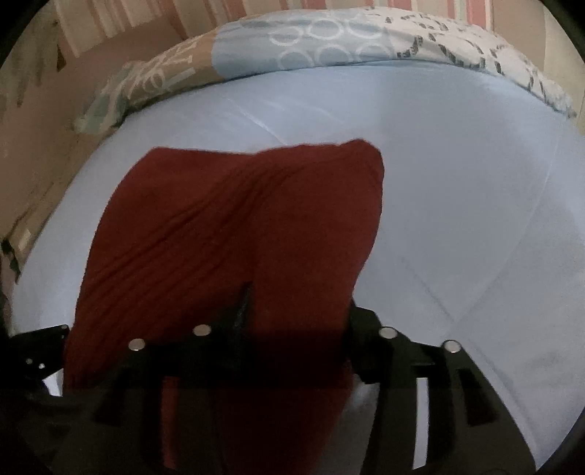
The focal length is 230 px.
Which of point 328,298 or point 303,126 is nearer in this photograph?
point 328,298

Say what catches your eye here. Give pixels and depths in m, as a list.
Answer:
- patterned pillow [311,44]: 0.410 m

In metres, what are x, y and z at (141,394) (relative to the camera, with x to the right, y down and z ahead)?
(-0.046, 0.049, 0.044)

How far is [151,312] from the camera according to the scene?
0.319 feet

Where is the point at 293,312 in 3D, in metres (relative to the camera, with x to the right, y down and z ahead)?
(0.000, 0.033, 0.091)

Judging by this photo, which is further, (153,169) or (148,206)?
(153,169)

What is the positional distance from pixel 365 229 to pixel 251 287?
66 mm

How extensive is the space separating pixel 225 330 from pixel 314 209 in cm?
7.3

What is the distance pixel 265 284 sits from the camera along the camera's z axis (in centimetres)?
10.0

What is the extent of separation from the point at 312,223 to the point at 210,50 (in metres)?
0.709

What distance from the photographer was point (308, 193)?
0.122m

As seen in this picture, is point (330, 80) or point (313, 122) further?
point (330, 80)

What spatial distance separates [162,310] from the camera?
9.9 cm

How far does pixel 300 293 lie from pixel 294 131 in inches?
9.79

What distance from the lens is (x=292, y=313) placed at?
0.299ft

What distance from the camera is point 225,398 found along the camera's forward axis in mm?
75

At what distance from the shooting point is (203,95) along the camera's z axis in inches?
20.21

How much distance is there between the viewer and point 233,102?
410 mm
